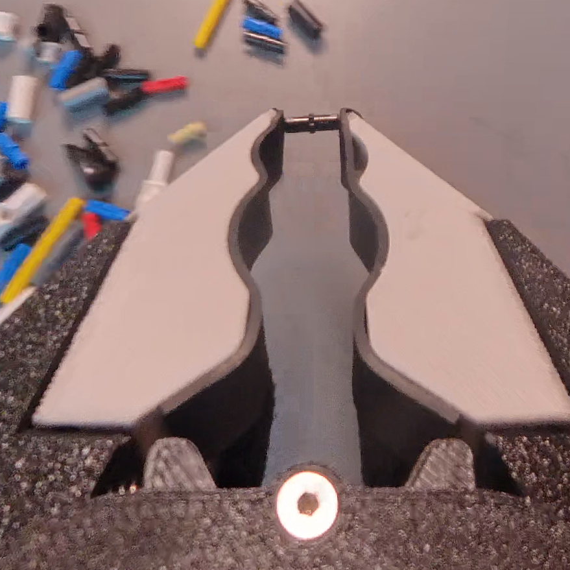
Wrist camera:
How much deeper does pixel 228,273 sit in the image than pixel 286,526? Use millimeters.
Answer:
30 mm
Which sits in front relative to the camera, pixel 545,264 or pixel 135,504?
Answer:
pixel 135,504
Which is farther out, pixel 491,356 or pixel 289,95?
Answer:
pixel 289,95
